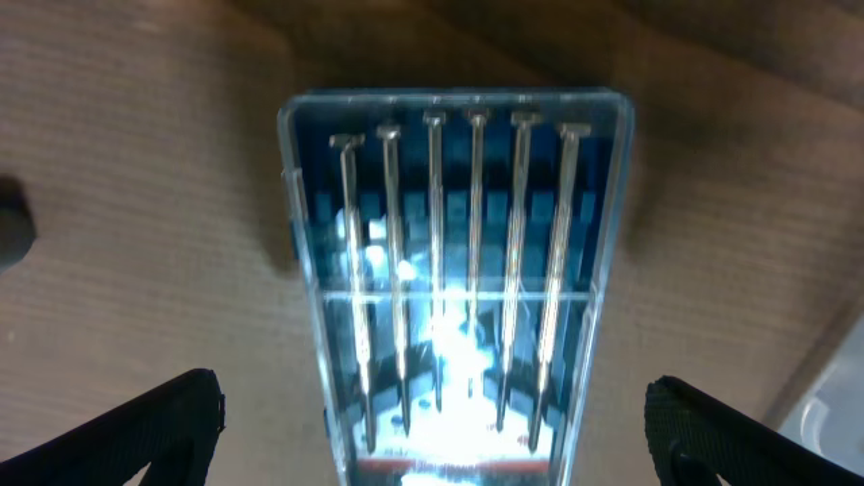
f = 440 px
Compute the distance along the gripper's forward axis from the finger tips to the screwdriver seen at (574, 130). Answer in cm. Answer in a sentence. The forward offset of the screwdriver seen at (574, 130) from the gripper's fingertips along the tool axis is 2.1 centimeters.
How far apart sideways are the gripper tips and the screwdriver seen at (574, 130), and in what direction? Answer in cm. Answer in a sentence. To be in line with the screwdriver seen at (574, 130), the fingertips should slide 3.0 centimeters right.
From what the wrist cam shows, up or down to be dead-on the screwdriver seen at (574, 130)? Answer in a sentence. In the wrist camera frame, the gripper points at the screwdriver seen at (574, 130) by going up.
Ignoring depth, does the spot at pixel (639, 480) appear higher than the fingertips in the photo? No.
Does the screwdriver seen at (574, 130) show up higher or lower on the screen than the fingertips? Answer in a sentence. In the photo, the screwdriver seen at (574, 130) appears higher than the fingertips.
